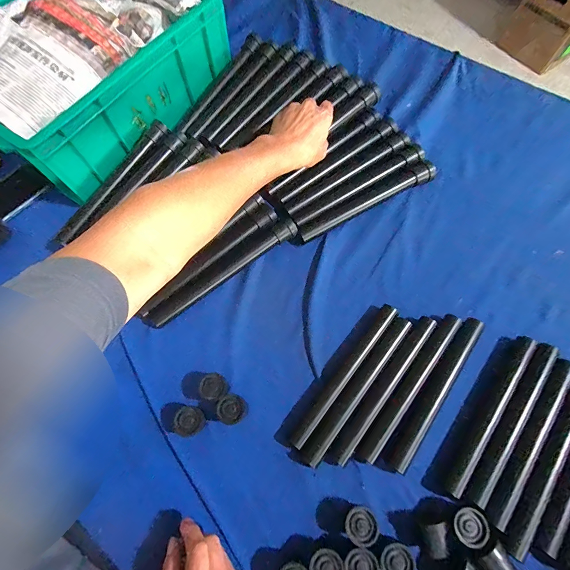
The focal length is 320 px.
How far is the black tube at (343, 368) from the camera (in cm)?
42.4
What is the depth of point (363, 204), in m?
0.503
